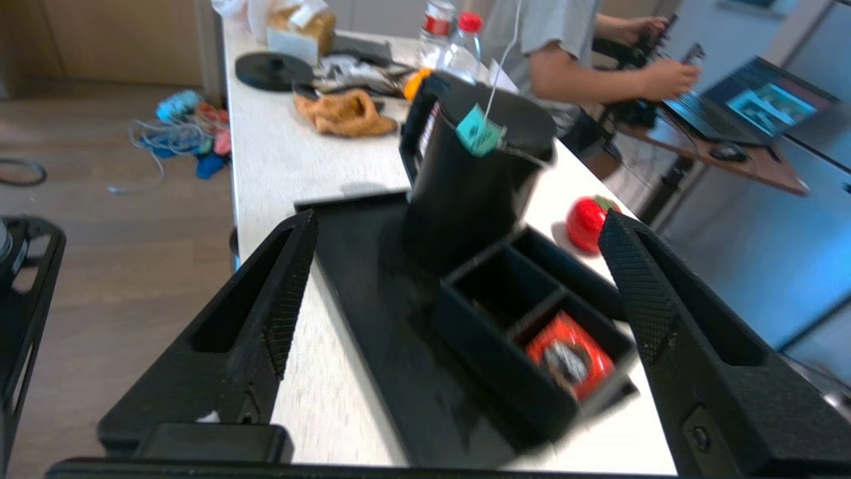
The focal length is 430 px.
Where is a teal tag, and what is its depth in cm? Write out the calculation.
Pixel: (479, 130)
Edge pixels: (463, 118), (494, 148)
Size in the image = √((494 - 463)² + (148 - 118)²) = 43 px
Physical size ≈ 3.9 cm
Distance from the camera = focal length × physical size / size in the image = 430 × 3.9 / 43 = 39.0 cm
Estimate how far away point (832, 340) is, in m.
1.321
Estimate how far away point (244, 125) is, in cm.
67.7
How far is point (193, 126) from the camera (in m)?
2.068
